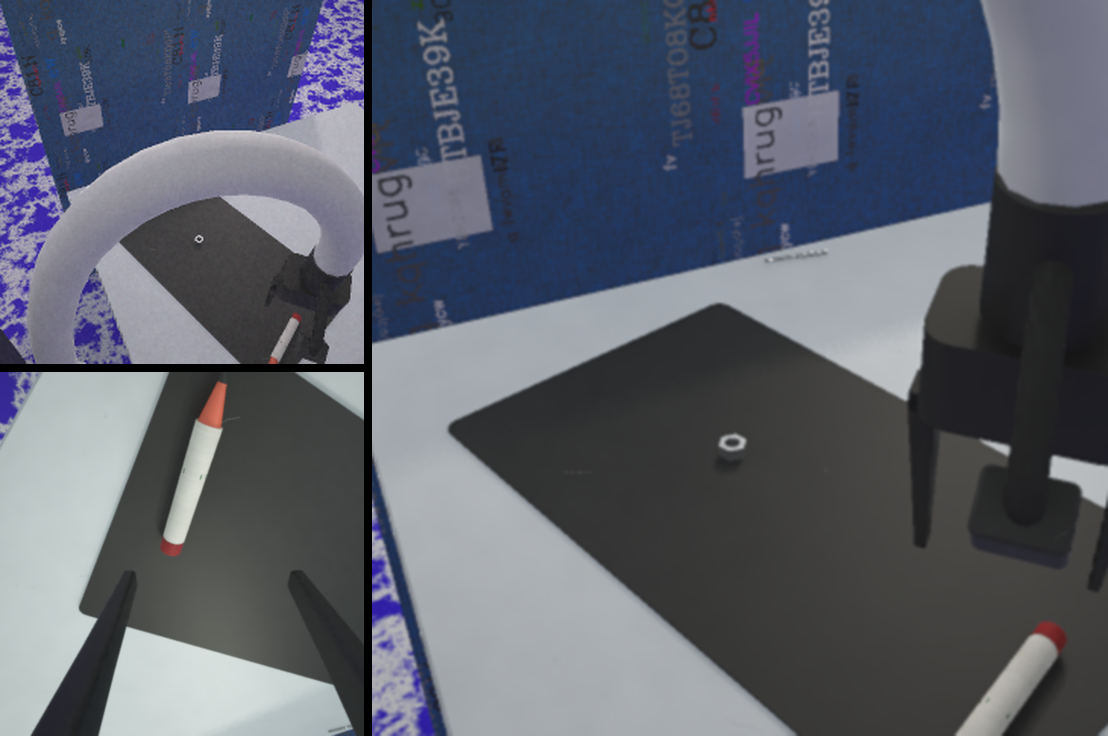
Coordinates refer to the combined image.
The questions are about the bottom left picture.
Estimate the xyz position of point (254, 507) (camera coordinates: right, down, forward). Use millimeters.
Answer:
(54, -35, 200)

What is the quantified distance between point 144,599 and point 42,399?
171mm

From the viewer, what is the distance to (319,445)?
174mm

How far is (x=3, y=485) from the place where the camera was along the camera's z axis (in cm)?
19.2

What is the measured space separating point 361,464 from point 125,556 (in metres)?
0.185

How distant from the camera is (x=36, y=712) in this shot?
15.95 inches

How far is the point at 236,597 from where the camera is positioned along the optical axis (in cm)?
25.8

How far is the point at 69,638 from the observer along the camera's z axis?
297 mm

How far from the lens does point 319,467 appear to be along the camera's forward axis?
18.2 cm

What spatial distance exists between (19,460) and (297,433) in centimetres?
18.0

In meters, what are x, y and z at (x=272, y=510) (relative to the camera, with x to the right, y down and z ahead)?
(0.067, -0.033, 0.202)

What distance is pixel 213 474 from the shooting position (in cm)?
18.5

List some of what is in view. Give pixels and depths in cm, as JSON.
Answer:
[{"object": "marker", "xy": [194, 469], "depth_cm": 16.7}]

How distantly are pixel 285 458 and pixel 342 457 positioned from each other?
0.038m

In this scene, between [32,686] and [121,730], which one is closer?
[32,686]

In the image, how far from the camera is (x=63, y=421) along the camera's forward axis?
0.168m
